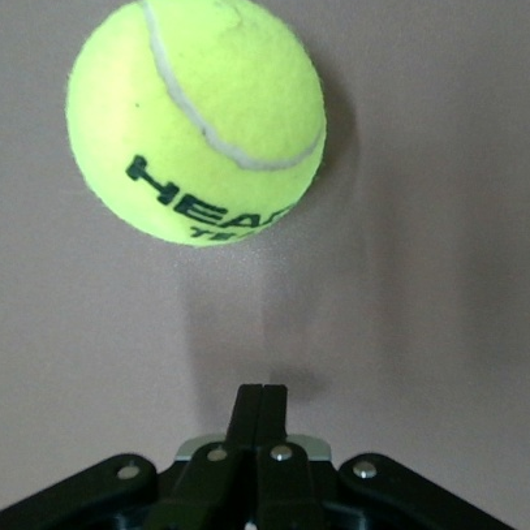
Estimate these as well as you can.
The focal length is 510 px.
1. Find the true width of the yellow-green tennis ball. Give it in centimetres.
6.0 cm
